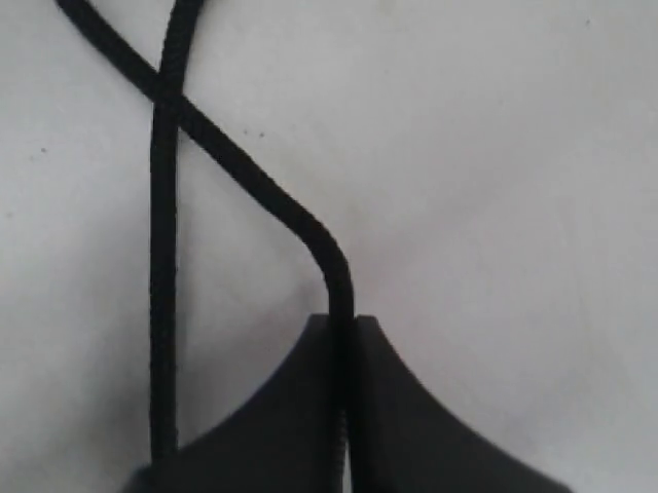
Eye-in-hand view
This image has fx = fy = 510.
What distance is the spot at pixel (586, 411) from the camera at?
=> About 18.7 centimetres
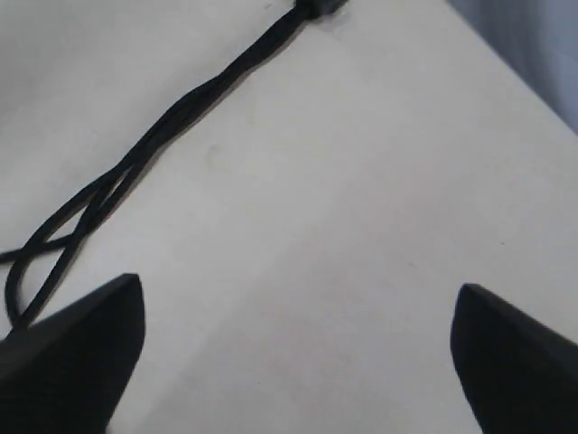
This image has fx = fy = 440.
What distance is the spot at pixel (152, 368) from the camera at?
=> About 30.3 centimetres
